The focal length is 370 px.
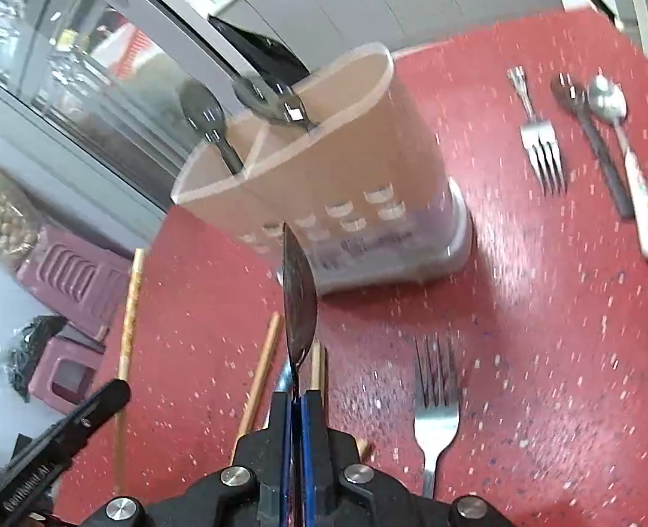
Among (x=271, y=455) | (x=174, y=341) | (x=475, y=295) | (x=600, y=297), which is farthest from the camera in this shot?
(x=174, y=341)

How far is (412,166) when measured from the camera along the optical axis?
0.19 metres

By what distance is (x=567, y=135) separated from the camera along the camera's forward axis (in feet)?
0.74

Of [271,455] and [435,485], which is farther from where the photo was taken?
[435,485]

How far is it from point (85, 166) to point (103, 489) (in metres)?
1.03

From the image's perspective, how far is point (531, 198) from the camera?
0.22m

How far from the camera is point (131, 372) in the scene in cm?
39.1

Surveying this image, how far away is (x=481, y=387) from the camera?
0.575 ft

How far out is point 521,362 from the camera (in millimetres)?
170

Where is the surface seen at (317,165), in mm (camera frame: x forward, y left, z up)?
(182, 3, 50)

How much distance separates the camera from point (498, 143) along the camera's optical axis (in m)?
0.26

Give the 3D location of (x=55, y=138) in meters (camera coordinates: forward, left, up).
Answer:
(0.879, 0.815, 0.427)

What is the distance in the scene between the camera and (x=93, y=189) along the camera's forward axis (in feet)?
3.37

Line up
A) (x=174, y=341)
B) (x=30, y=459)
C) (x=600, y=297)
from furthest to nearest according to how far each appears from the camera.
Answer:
(x=174, y=341) > (x=600, y=297) > (x=30, y=459)

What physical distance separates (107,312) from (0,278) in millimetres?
571

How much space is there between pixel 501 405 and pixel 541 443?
31 mm

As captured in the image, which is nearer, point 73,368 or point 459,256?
point 459,256

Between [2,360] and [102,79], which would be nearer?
[102,79]

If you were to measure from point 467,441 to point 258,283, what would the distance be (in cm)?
23.3

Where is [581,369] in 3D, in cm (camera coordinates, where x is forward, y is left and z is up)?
(14.8, -13.2, -4.8)

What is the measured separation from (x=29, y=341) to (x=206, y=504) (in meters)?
1.59

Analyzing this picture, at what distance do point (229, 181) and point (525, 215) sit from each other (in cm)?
18.7

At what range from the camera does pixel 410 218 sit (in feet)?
0.69
